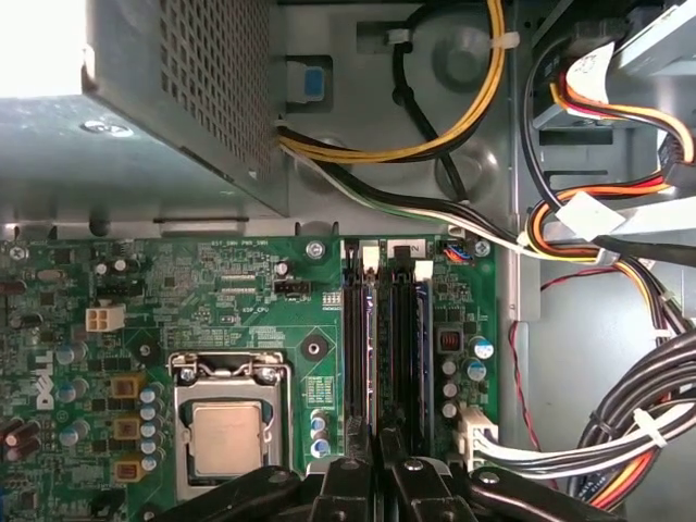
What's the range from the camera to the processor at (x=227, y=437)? 18 cm
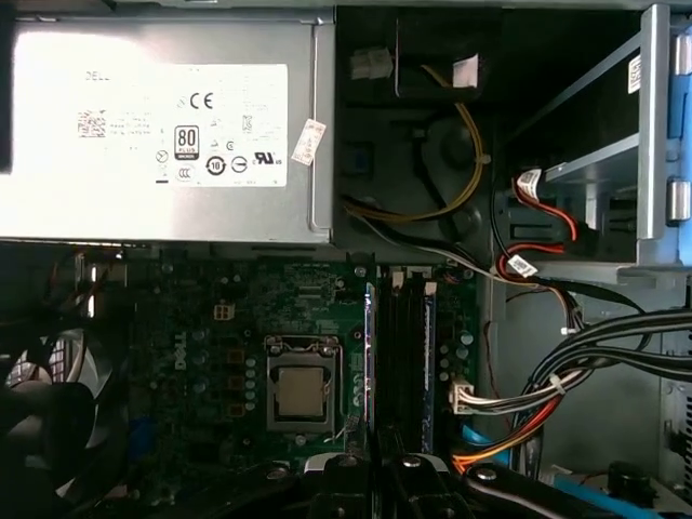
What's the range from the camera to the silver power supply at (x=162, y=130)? 15 cm
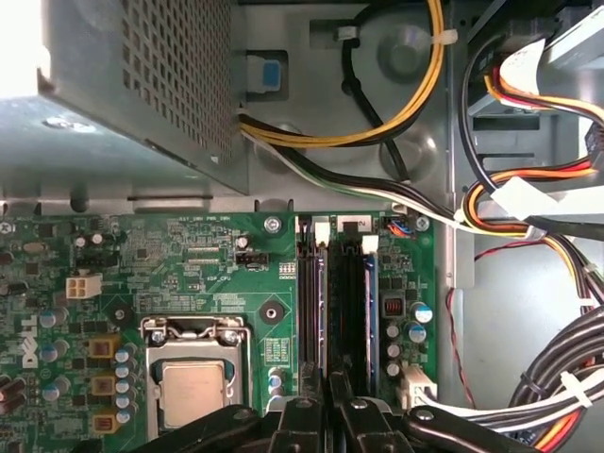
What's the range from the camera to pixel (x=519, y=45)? 12 cm
